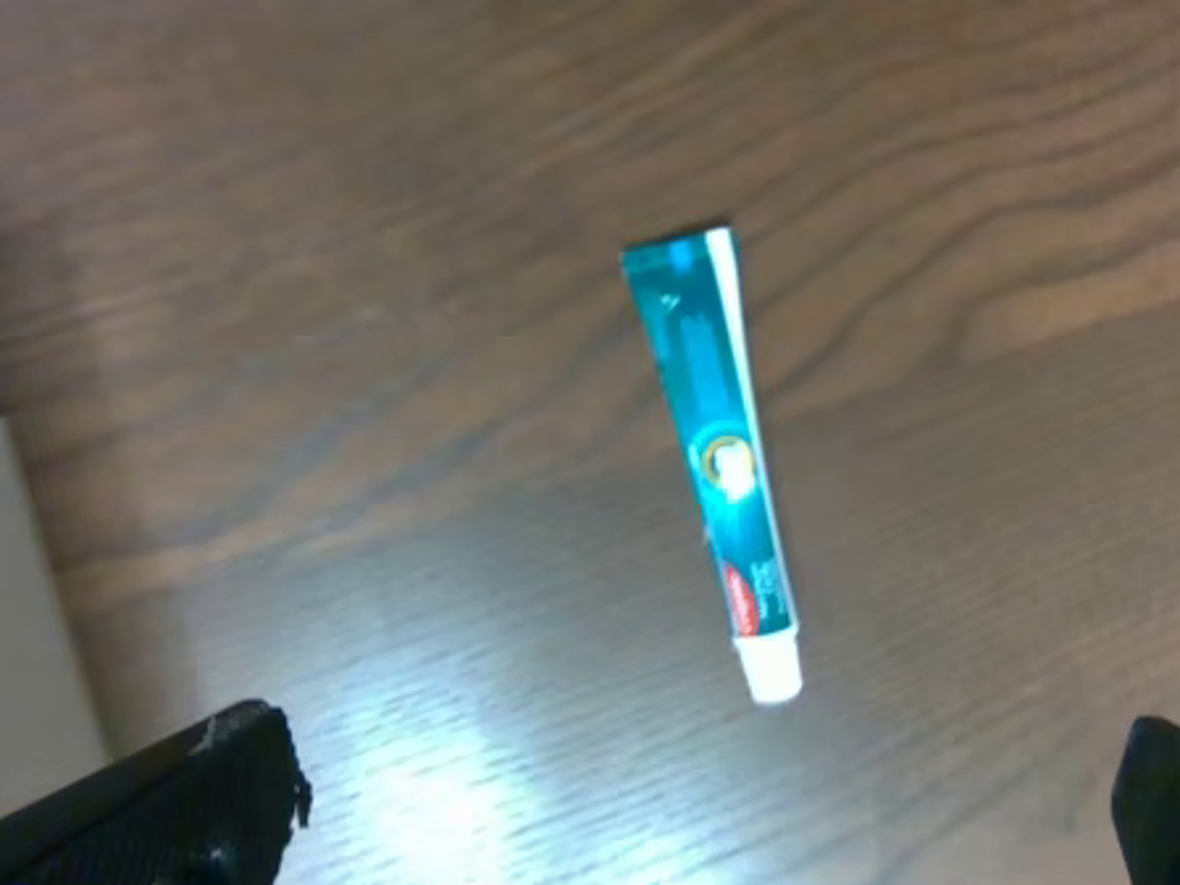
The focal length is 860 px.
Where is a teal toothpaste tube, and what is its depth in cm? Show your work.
Location: (681, 271)
Opposite edges: (675, 238), (768, 701)
Apparent size = √((768 − 675)² + (701 − 238)²) = 472 px
Physical size ≈ 14.6 cm
Depth = focal length × physical size ÷ apparent size = 860 × 14.6 ÷ 472 = 26.6 cm
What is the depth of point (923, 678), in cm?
29.5
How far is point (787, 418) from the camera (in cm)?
27.3
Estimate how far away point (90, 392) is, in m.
0.247
